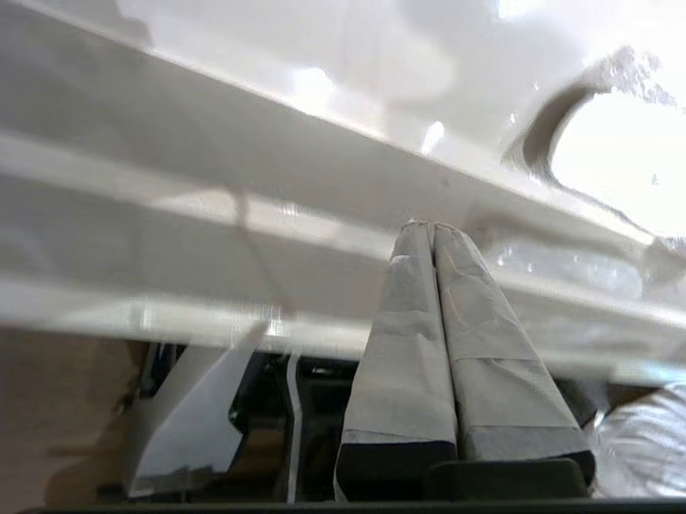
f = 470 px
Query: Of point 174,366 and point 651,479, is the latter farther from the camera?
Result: Yep.
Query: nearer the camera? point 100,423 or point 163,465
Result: Point 163,465.
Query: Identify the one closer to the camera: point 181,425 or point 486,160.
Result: Point 486,160.
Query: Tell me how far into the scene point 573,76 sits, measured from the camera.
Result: 389 mm.
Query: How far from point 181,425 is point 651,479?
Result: 953 mm.
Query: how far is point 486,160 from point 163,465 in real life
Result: 721 mm.
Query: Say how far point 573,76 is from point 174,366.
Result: 628 mm.
